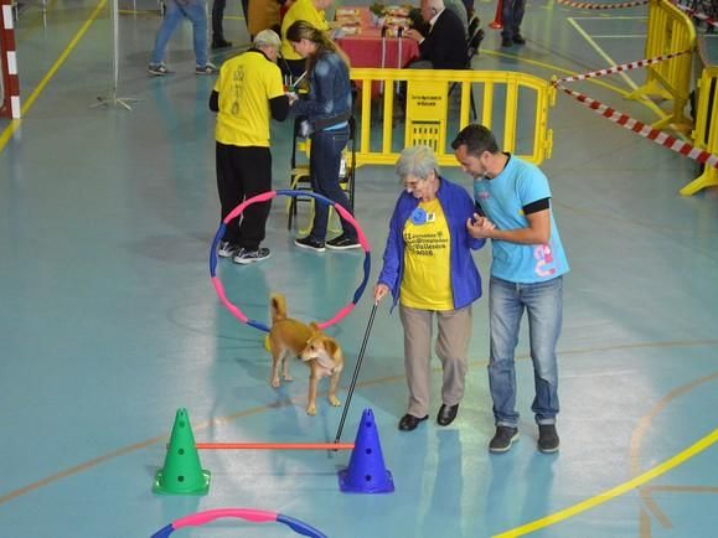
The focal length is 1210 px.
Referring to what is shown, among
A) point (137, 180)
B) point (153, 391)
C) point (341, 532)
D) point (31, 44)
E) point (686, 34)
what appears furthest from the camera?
point (31, 44)

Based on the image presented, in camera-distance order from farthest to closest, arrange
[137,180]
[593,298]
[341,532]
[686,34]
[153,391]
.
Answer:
[686,34]
[137,180]
[593,298]
[153,391]
[341,532]

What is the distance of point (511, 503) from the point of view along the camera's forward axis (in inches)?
284

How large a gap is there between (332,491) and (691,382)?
2992mm

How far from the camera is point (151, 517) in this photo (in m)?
6.96

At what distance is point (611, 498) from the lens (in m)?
7.28

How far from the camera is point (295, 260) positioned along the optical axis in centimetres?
1109

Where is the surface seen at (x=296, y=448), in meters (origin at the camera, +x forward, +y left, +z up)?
(7.62, 0.39, -1.12)

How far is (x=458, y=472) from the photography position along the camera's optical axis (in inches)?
298

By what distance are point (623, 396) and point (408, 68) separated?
7.42m

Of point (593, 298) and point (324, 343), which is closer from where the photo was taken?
point (324, 343)

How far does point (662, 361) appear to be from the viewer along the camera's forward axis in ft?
29.9

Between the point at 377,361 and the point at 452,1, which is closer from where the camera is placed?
the point at 377,361

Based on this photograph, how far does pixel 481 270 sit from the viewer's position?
10954mm

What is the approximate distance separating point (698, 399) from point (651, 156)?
6545mm

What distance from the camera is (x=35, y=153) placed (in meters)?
14.2

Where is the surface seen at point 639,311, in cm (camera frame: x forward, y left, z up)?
(1005, -231, -35)

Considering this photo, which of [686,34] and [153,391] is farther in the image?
[686,34]

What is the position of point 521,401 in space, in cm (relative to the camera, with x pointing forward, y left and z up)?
(851, -114, -92)

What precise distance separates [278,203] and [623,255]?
142 inches

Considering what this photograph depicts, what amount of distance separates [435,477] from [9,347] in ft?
11.7

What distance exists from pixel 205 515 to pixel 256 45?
5834 mm

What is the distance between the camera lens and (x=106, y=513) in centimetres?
699
